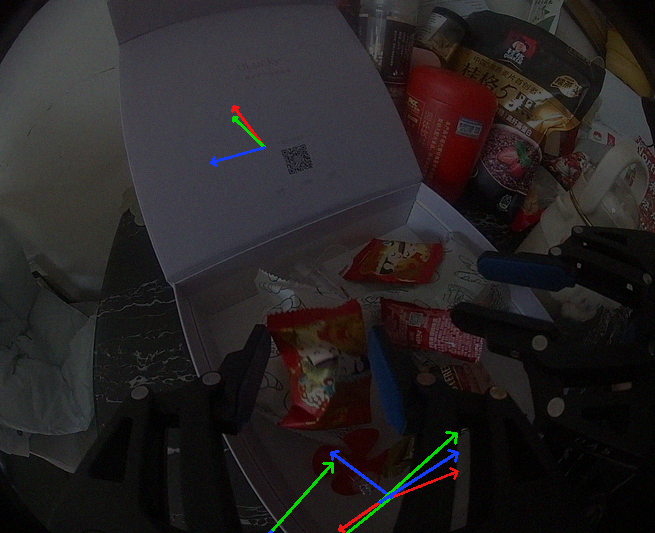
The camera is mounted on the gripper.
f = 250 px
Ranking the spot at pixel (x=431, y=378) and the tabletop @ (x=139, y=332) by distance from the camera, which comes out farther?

the tabletop @ (x=139, y=332)

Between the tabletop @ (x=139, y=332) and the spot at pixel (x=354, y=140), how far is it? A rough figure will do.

10 inches

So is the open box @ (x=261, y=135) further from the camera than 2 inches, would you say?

yep

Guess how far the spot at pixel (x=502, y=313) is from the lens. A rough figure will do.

3 inches

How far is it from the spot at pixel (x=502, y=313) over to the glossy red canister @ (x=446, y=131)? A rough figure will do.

8 inches

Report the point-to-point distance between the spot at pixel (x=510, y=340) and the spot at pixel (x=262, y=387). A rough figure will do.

5 inches

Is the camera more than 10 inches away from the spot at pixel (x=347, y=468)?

nope

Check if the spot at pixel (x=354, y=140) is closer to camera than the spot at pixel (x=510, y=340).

nope

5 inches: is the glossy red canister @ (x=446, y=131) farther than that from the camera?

yep

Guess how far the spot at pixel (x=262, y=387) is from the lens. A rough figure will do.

5 inches

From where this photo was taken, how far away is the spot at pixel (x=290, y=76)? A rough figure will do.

6 inches

